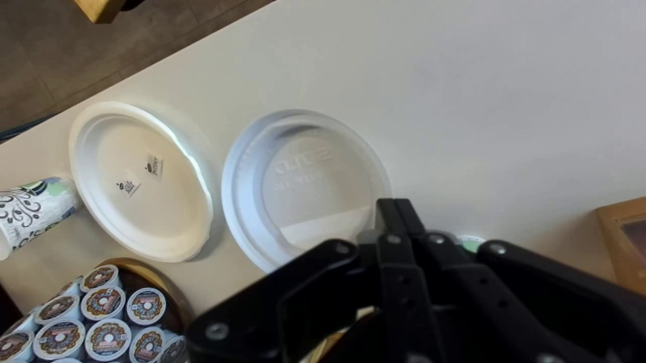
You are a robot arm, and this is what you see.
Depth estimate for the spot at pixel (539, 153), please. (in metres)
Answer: 0.322
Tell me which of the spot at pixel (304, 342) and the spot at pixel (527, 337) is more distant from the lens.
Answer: spot at pixel (304, 342)
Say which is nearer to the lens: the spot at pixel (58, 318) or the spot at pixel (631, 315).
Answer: spot at pixel (631, 315)
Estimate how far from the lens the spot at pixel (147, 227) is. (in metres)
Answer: 0.528
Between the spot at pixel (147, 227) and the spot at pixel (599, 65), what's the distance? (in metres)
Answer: 0.546
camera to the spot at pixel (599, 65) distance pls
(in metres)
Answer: 0.284
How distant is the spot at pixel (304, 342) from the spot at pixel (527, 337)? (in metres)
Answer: 0.058
